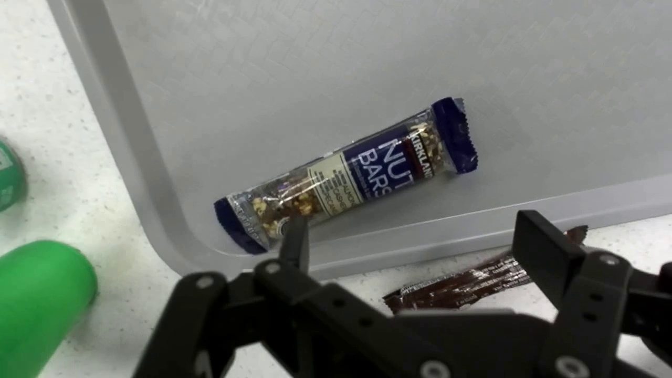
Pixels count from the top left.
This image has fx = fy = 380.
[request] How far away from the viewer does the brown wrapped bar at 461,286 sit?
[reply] It's roughly 25 centimeters from the lens.
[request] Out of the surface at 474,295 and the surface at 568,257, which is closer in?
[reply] That's the surface at 568,257.
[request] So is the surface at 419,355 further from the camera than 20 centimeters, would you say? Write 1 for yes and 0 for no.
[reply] 0
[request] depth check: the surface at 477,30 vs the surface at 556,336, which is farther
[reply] That would be the surface at 477,30.
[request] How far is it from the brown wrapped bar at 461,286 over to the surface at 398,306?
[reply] Looks like 5 centimeters.
